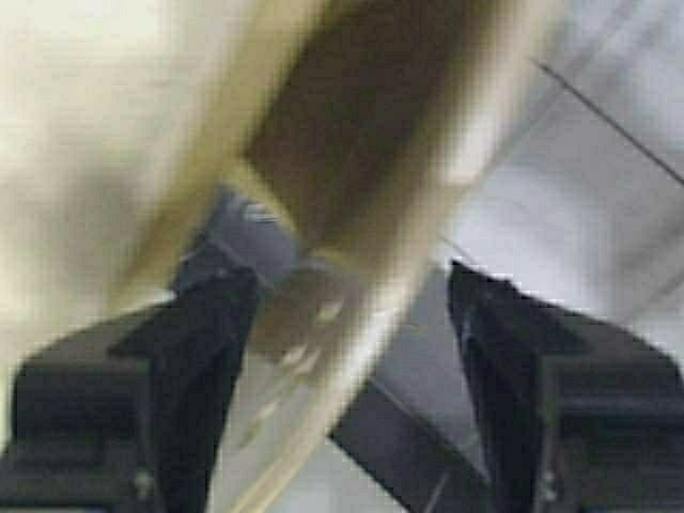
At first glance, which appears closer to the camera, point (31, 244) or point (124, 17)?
point (124, 17)

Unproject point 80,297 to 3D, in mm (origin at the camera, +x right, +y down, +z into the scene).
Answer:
(-160, 31, 378)

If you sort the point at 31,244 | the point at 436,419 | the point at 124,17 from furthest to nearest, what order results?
the point at 436,419 > the point at 31,244 > the point at 124,17

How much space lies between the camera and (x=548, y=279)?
1002 mm

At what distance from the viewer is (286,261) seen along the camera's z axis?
1.173m

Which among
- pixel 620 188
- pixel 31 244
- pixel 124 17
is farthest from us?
pixel 620 188

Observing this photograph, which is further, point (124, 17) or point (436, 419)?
point (436, 419)

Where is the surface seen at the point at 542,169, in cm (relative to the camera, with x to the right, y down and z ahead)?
(23.4, -9.8, 94.2)

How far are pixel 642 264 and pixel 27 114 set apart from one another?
0.815m

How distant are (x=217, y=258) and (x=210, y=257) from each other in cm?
1.6

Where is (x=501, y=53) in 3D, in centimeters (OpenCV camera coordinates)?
(4.4, -6.3, 22.9)

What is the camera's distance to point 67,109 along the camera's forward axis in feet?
1.051

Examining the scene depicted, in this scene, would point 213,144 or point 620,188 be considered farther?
point 620,188

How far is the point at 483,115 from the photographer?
0.790 ft

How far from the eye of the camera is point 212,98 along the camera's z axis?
0.285 m

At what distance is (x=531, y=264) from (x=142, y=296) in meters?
0.739

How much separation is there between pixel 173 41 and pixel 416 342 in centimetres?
90.8

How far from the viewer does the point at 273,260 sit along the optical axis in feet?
3.911

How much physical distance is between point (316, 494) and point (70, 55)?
83.2 cm

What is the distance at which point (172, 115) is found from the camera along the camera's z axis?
0.976 ft

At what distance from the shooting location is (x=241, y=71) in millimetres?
272

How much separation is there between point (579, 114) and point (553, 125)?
0.037 meters

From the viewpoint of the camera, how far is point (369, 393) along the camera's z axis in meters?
1.192
